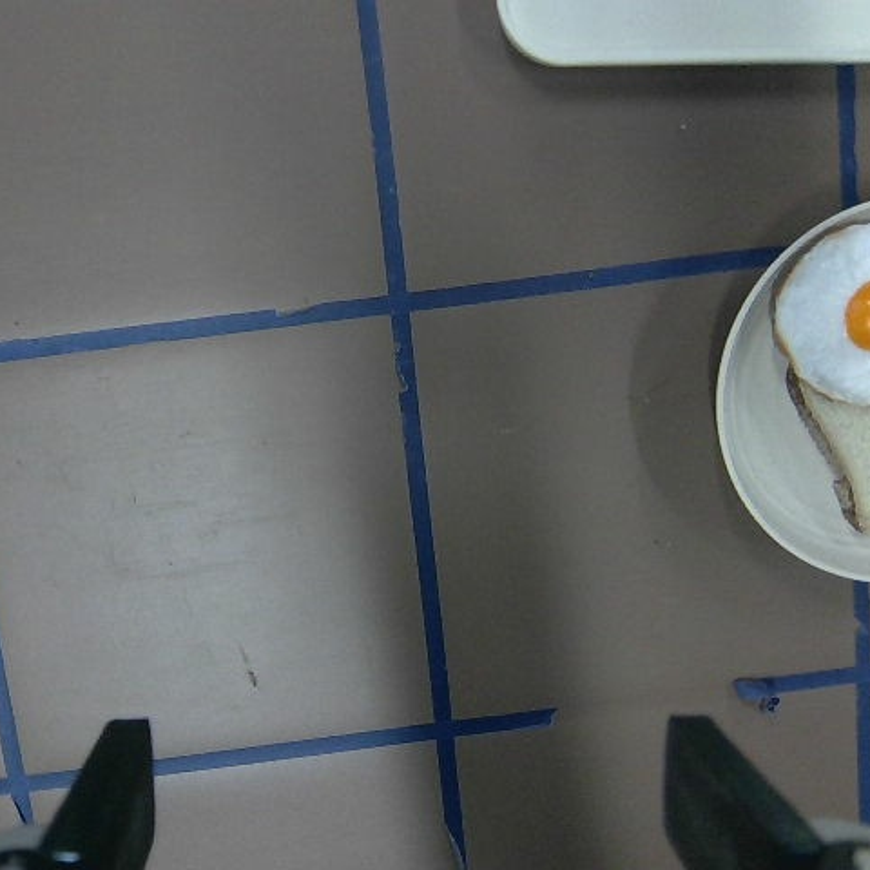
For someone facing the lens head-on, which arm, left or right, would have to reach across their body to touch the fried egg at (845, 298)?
Right
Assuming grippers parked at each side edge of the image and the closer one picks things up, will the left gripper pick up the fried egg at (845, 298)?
No
